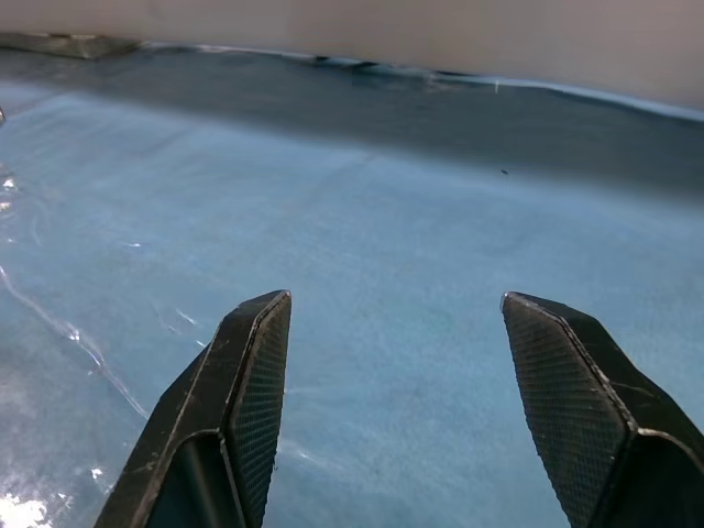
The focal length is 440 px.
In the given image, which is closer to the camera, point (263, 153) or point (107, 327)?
point (107, 327)

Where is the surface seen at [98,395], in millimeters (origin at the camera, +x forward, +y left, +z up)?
(194, 114, -59)

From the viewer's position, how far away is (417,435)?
0.170 m

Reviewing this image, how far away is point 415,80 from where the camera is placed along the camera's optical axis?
512mm

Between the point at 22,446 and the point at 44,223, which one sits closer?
the point at 22,446

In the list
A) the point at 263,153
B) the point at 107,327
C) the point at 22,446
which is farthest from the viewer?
the point at 263,153

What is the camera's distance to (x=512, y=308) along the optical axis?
100 millimetres

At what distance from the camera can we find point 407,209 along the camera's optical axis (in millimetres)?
297

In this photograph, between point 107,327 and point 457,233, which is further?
point 457,233

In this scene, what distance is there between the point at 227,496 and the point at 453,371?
0.476ft

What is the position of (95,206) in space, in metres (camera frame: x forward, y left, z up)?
(0.332, 0.197, 0.046)

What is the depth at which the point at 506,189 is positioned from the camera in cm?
30.7

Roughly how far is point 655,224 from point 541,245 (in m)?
0.076

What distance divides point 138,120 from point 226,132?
130mm

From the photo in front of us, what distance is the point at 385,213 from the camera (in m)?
0.294

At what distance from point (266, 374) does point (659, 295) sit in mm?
224

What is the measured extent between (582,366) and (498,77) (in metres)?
0.469

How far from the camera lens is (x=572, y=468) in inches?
2.83

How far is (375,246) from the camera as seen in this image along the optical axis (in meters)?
0.267

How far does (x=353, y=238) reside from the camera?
275mm

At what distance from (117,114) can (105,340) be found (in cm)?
38.2

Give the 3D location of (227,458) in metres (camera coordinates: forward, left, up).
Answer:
(0.061, 0.017, -0.028)

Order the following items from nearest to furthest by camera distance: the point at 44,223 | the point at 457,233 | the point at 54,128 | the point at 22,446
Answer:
the point at 22,446, the point at 457,233, the point at 44,223, the point at 54,128
